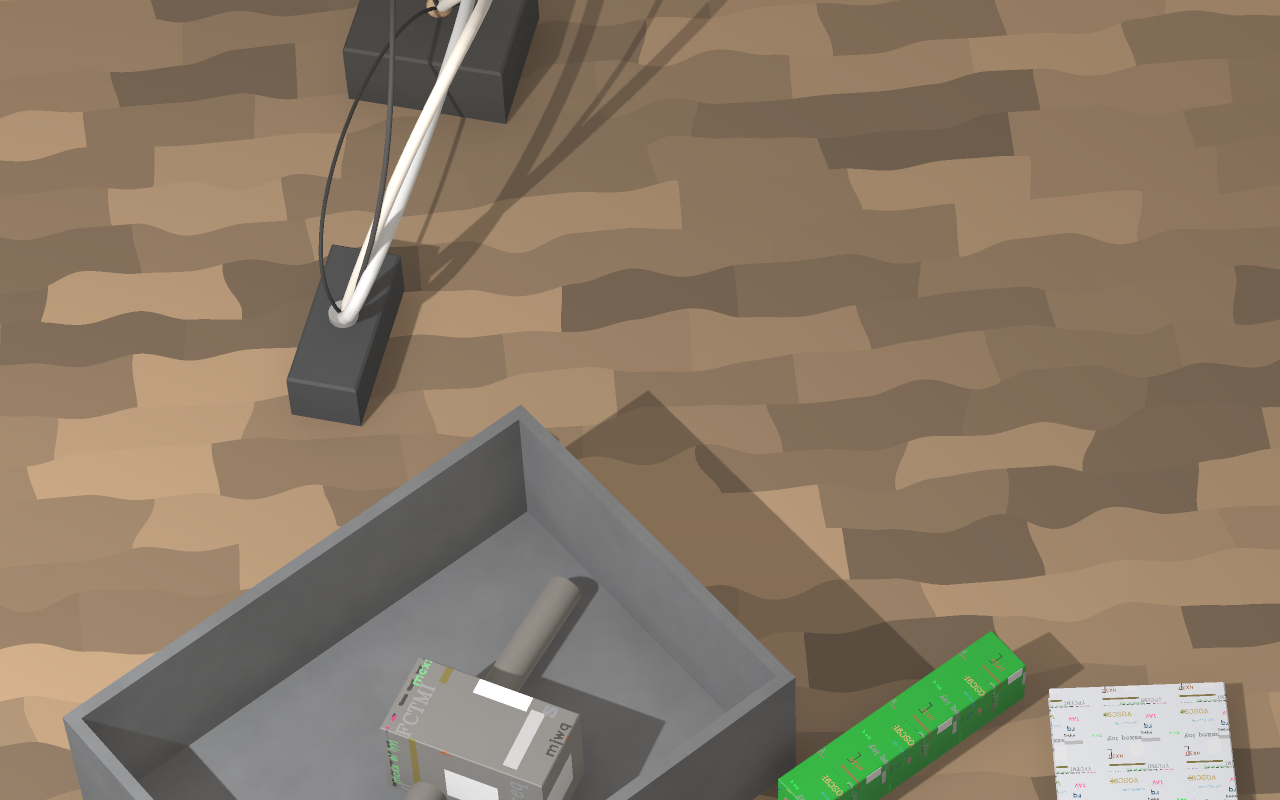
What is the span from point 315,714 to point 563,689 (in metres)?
0.177

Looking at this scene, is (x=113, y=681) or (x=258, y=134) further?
(x=258, y=134)

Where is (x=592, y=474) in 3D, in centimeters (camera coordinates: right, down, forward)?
(-3.5, 5.5, 343.4)

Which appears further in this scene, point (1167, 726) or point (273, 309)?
point (273, 309)

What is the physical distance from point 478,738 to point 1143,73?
2.681 feet

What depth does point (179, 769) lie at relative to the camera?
329.7cm

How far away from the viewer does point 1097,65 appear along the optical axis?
3.642m

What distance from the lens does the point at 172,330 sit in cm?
352.2

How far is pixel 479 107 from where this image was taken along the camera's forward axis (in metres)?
3.614

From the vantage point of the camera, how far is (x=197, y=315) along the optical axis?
11.579ft

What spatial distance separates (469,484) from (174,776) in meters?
0.293

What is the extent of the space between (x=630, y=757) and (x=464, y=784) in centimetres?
12.9

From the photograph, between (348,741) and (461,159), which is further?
(461,159)

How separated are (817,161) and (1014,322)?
0.698ft

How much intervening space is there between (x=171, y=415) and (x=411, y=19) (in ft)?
1.176

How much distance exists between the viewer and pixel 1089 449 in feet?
11.265

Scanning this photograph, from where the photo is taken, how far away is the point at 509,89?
3615 millimetres

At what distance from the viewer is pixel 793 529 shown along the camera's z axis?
340.1cm

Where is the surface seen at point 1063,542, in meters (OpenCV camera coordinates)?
(0.306, 0.103, 3.387)

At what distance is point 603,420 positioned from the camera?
346.2 centimetres

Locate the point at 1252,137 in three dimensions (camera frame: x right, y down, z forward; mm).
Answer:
(471, -202, 3596)
